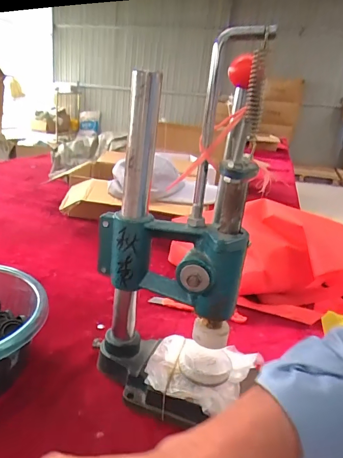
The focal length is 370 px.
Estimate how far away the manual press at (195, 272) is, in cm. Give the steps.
Edges: (228, 27), (178, 423)
Real size ≈ 43.7 cm
Size in pixels = √((228 − 178)² + (423 − 27)²) = 399 px
Depth = focal length × real size ÷ size in pixels = 370 × 43.7 ÷ 399 = 40.5 cm
